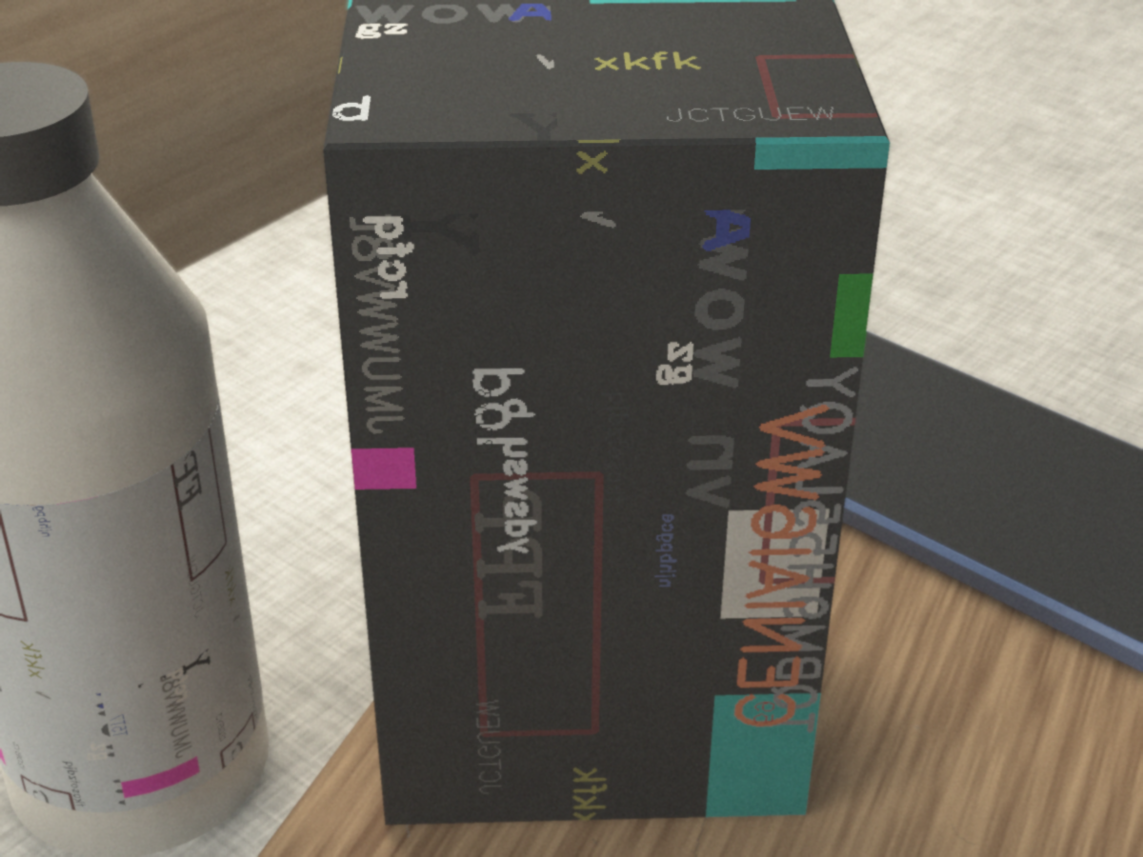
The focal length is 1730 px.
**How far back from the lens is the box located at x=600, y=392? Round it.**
Approximately 0.31 metres.

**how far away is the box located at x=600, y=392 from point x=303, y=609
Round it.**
Straight line: 0.16 metres.

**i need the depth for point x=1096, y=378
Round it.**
Roughly 0.52 metres.

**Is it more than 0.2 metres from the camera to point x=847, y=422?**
yes

